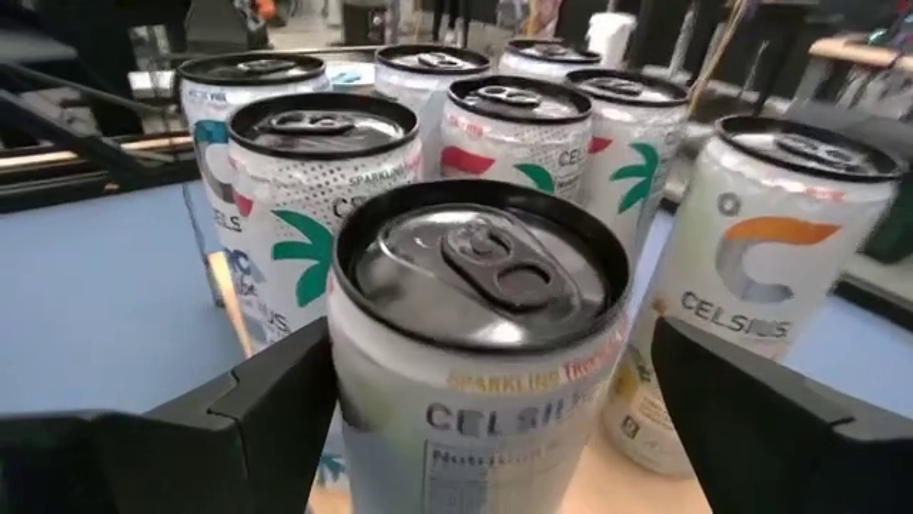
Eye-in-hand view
**From the camera's view, which side of the dark lid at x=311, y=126, right or left, is farther from the gripper?**
left

**Would the horizontal pixel coordinate of the centre be larger than that of the dark lid?**
yes

